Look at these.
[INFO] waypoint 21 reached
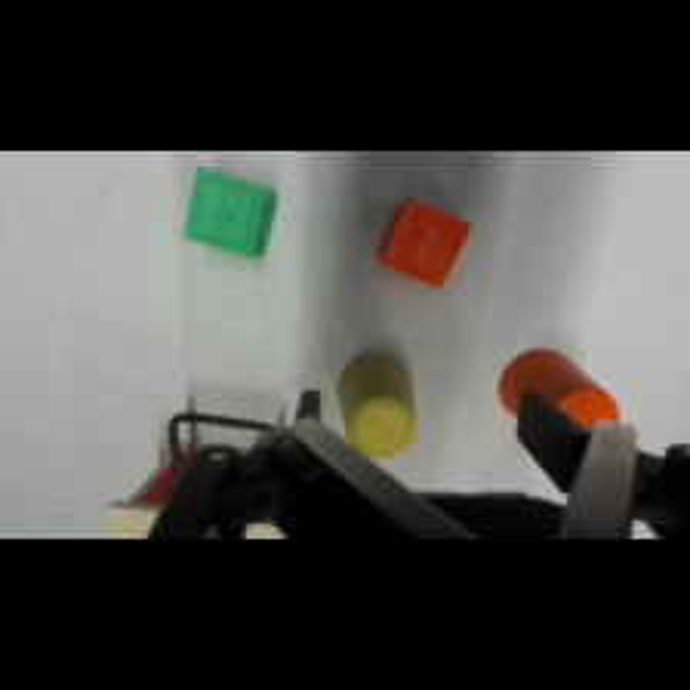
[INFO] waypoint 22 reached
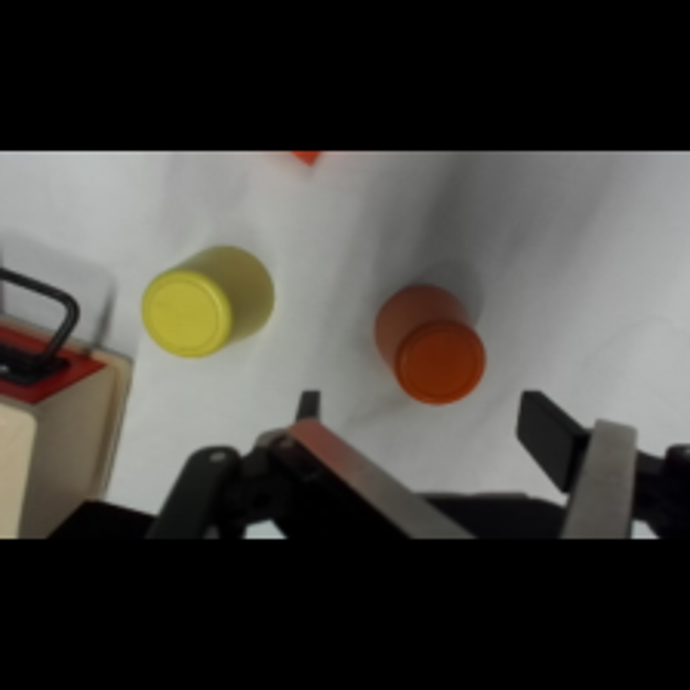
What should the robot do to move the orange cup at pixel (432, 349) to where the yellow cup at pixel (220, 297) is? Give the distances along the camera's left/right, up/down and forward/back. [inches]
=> 5.1 to the left, 1.3 up and 0.1 forward
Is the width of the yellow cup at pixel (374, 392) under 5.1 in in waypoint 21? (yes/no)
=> Yes
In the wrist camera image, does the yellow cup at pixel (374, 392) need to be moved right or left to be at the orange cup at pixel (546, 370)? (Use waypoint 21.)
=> right
